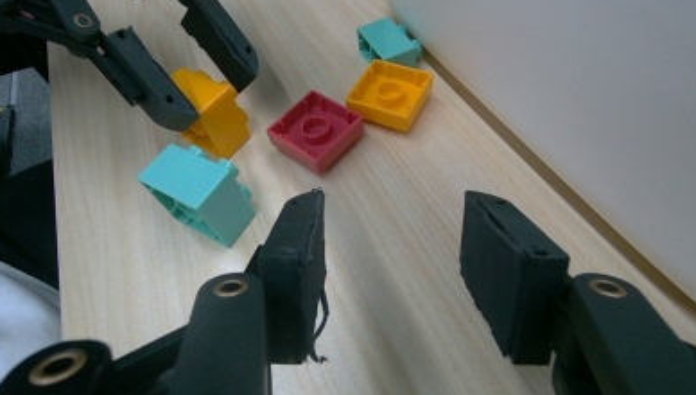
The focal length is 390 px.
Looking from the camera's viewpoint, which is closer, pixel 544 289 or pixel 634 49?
pixel 544 289

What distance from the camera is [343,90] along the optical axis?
20.5 cm

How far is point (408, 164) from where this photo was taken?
0.174m

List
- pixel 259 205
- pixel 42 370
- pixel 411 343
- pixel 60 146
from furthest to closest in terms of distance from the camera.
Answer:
pixel 60 146 > pixel 259 205 > pixel 411 343 > pixel 42 370

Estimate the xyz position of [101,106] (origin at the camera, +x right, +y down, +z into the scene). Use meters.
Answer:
(-0.137, -0.051, 0.220)

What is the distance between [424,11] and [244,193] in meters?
0.121

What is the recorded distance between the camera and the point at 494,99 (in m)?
0.166

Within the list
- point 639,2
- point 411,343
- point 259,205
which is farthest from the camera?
point 259,205

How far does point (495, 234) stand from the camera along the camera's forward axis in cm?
7.6

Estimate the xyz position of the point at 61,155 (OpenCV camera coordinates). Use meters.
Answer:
(-0.146, -0.022, 0.202)

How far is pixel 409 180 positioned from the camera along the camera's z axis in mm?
169

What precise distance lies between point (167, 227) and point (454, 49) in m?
0.150

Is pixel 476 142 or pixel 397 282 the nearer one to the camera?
pixel 397 282

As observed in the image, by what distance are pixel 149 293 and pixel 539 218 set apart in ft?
0.512

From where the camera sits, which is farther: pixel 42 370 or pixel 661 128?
pixel 661 128

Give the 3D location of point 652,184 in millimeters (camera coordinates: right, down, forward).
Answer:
(91, -4, 113)

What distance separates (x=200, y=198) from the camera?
0.450 feet

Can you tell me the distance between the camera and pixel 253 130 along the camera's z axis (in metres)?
0.197

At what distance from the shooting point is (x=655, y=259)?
12.5cm

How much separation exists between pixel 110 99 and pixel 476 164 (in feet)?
0.662

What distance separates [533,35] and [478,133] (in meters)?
0.057

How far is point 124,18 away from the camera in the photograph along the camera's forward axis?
26.9 cm

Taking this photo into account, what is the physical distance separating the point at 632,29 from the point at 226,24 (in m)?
0.150
